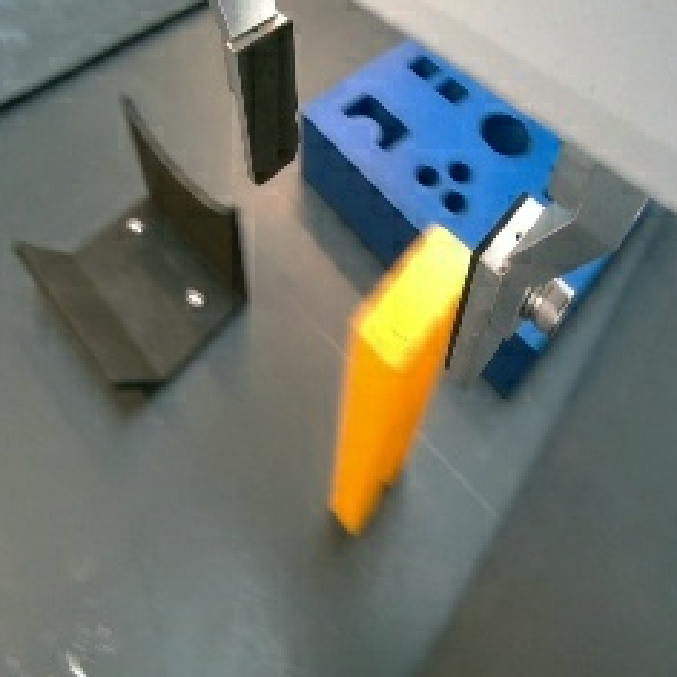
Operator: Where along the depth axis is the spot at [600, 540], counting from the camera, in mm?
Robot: About 228 mm from the camera.
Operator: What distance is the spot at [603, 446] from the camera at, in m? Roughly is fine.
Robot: The spot at [603, 446] sits about 0.27 m away.
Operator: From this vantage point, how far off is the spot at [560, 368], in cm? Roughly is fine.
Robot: It's roughly 33 cm from the lens.
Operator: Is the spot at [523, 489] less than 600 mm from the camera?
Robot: yes
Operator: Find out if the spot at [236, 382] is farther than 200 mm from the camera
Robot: yes
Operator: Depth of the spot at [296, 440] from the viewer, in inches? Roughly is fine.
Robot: Its depth is about 12 in.
